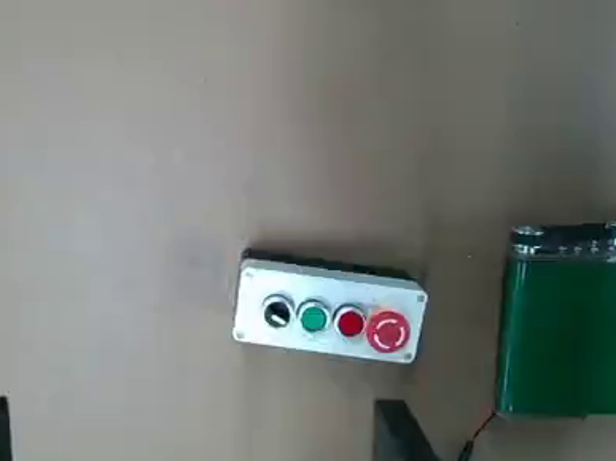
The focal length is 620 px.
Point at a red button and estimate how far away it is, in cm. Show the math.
Pixel: (387, 326)
Opposite edges: (366, 331), (409, 331)
Apparent size = 409 - 366 = 43 px
Physical size ≈ 3.8 cm
Distance from the camera = focal length · physical size / apparent size = 620 · 3.8 / 43 = 54.8 cm
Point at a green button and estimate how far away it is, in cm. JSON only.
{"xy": [312, 315], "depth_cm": 55.4}
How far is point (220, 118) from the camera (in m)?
0.60
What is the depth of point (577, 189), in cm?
60.9
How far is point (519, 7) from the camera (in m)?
0.58
